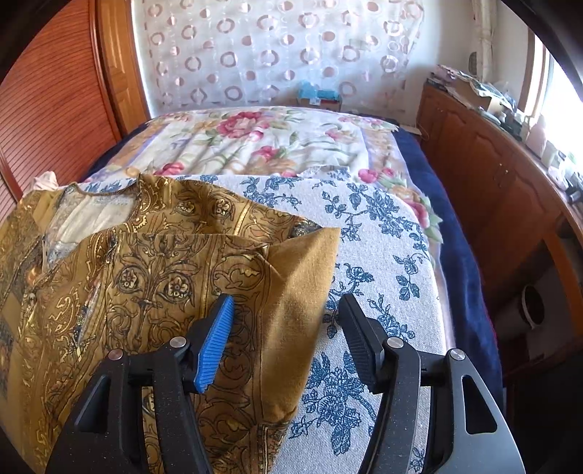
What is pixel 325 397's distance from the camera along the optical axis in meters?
0.090

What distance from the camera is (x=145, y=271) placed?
13.4 cm

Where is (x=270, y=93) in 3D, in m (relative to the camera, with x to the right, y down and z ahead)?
(-0.119, -1.185, 1.521)

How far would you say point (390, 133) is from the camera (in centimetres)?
90.1

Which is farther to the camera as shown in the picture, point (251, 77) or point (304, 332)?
point (251, 77)

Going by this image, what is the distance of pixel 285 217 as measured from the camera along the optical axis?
0.536 feet

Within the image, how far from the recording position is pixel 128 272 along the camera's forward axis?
132 millimetres

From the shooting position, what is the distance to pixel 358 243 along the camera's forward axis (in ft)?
0.490

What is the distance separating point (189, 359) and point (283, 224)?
0.367ft

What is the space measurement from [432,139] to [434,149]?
8.5cm

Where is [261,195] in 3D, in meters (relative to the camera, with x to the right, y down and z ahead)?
(-0.021, -0.038, 0.184)

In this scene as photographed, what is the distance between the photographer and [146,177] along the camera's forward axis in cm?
18.7

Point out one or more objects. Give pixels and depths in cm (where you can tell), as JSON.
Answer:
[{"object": "floral bedspread", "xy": [254, 145], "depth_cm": 76.7}, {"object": "wooden cabinet", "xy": [491, 175]}]

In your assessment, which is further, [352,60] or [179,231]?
[352,60]

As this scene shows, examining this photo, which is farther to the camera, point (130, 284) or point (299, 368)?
point (130, 284)

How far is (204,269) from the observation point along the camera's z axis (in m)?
0.133

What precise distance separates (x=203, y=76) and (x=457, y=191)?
2061mm

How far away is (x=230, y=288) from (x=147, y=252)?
0.246 ft
